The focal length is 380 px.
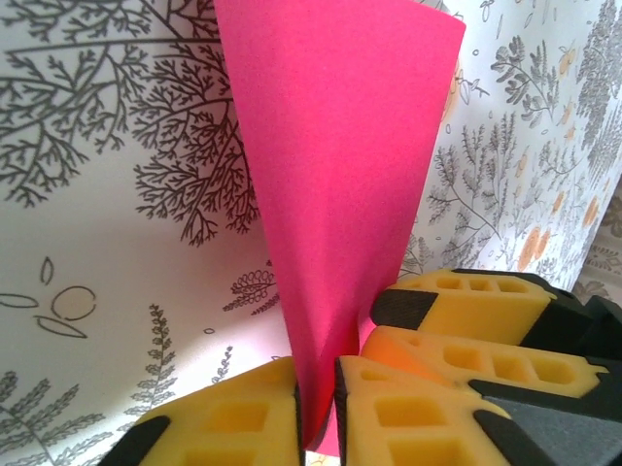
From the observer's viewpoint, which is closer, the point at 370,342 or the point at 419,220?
the point at 370,342

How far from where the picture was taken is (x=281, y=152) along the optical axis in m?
0.078

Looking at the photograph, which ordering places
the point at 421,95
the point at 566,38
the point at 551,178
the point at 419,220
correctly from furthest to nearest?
the point at 551,178, the point at 566,38, the point at 419,220, the point at 421,95

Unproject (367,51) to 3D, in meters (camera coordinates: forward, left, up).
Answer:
(0.093, -0.013, 0.045)

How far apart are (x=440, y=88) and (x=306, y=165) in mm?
66

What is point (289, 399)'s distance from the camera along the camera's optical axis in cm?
6.9

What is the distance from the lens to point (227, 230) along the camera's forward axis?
9.0 cm

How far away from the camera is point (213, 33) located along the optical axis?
7.3cm

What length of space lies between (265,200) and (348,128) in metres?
0.034

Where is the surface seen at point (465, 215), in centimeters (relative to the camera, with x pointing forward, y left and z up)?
(18.8, -7.5, 0.9)

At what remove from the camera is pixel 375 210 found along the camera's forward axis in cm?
11.7

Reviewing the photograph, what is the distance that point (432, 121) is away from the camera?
12.6cm

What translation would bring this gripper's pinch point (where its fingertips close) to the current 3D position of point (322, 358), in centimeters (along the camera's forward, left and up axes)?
(0.3, 0.0, 0.2)

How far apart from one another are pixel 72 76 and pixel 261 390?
0.207 feet

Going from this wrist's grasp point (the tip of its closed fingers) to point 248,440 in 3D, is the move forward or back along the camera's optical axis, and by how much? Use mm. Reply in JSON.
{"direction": "back", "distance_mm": 37}

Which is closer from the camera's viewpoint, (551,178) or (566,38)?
(566,38)

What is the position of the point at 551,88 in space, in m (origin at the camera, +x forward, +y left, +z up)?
(0.215, -0.136, 0.083)

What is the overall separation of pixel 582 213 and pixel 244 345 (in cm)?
45.0

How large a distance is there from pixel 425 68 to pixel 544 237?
0.275 m

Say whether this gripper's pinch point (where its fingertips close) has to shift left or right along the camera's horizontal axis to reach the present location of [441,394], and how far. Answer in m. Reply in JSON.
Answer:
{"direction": "right", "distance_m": 0.021}

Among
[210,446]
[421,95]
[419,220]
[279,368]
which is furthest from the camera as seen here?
[419,220]

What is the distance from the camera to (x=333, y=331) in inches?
4.25

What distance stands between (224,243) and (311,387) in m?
0.040

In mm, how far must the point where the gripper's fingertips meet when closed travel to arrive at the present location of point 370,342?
35

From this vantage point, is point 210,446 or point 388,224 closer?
point 210,446

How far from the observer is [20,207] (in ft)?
0.198

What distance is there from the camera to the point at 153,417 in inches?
2.48
